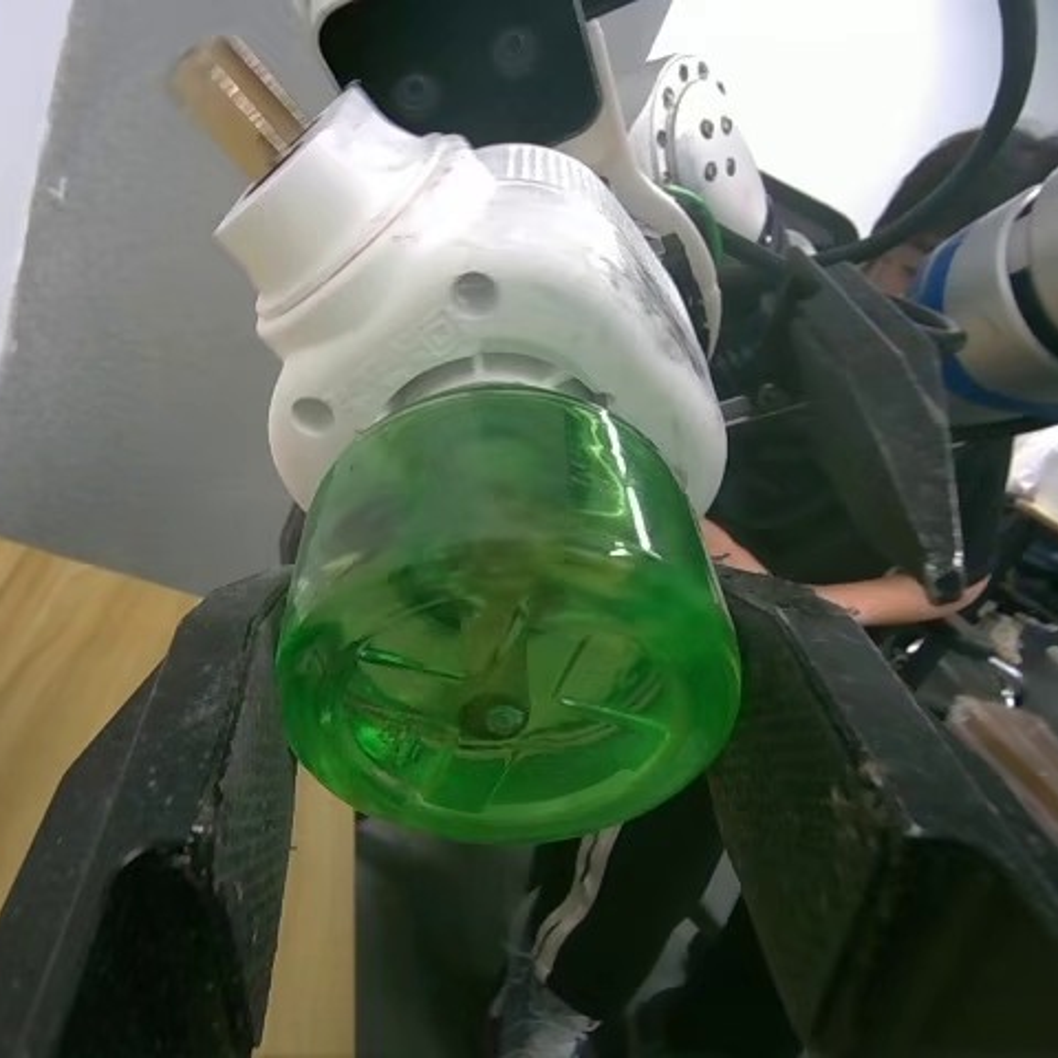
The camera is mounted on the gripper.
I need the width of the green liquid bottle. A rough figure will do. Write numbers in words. Four centimetres.
